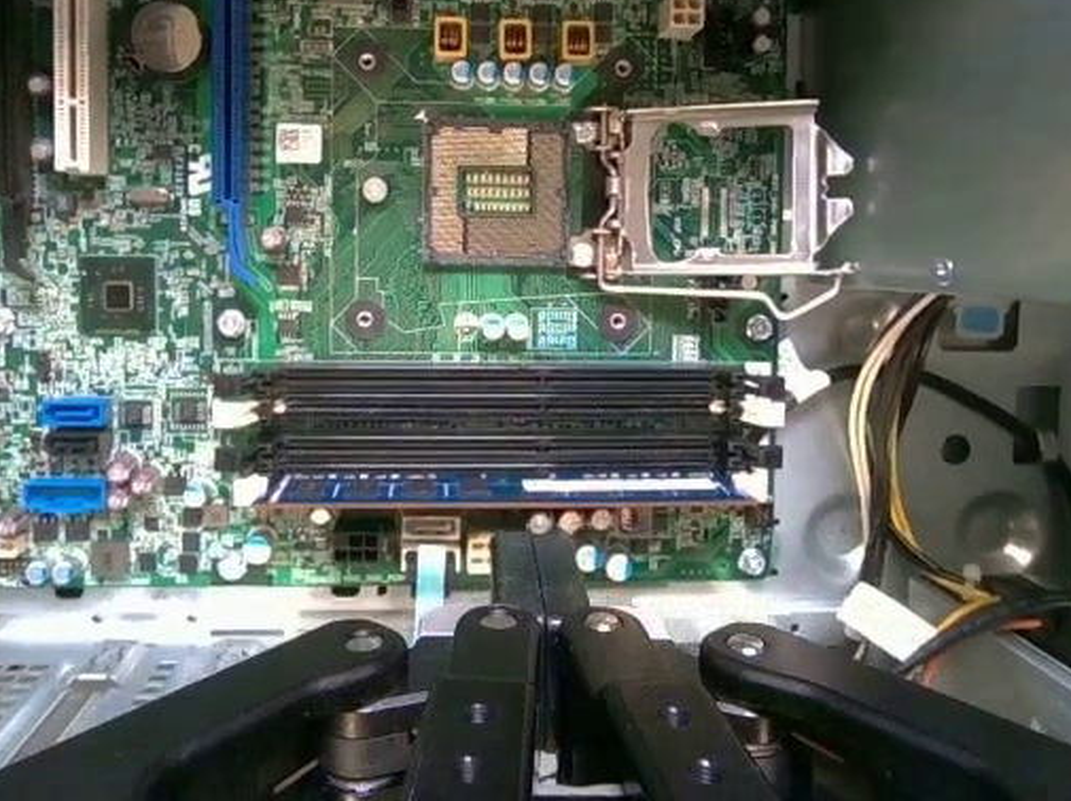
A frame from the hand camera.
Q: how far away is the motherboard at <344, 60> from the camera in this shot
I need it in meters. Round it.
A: about 0.24 meters
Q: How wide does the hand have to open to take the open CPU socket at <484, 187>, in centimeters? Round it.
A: about 4 centimeters
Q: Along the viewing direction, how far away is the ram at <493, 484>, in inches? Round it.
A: about 9 inches
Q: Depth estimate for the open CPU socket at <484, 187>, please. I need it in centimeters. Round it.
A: about 25 centimeters
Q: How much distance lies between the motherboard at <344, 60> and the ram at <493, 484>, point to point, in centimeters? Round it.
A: about 13 centimeters
